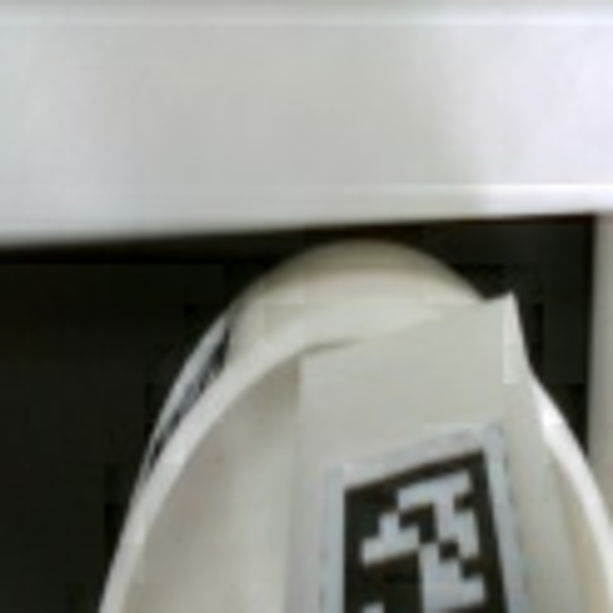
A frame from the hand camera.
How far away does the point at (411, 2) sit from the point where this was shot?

4.9 in

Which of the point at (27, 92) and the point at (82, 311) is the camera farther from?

The point at (82, 311)

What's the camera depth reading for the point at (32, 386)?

6.3 in

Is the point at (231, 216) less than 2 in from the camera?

No

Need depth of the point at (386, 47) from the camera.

4.9 in

